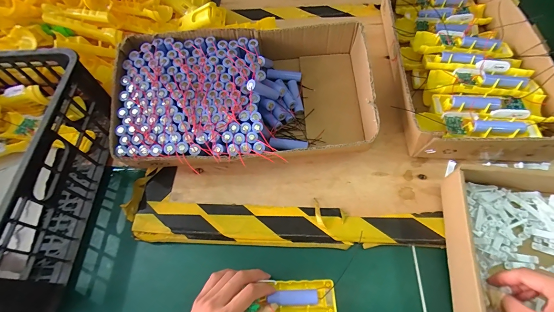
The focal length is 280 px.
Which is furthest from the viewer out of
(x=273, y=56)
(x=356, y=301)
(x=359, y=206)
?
(x=273, y=56)

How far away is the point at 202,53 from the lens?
0.470 m

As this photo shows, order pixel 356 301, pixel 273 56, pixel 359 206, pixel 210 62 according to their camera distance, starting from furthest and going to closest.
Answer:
pixel 273 56
pixel 210 62
pixel 359 206
pixel 356 301

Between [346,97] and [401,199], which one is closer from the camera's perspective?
[401,199]

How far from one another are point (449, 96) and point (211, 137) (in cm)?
37.8

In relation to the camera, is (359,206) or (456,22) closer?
(359,206)

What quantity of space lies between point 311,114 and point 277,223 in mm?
203

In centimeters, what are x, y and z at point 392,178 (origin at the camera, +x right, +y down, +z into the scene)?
(18.5, 3.6, 44.3)

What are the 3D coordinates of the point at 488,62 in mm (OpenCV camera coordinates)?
(353, -155, 460)

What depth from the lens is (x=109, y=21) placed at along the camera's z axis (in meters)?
0.566

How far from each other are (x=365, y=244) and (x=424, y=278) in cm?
8.8

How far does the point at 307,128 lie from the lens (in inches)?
19.12

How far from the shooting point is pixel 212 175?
467mm

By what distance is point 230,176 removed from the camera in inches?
18.22

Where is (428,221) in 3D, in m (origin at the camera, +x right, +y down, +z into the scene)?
(0.221, 0.095, 0.403)

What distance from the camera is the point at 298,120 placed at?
19.64 inches

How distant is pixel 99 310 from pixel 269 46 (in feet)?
1.644

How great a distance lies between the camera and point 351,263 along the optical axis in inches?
15.74

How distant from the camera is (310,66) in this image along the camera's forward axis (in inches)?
20.89

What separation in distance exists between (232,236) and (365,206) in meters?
0.209

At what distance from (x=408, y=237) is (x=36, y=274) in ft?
1.794

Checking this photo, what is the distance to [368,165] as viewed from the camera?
0.457 metres

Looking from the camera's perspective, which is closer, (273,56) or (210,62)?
(210,62)
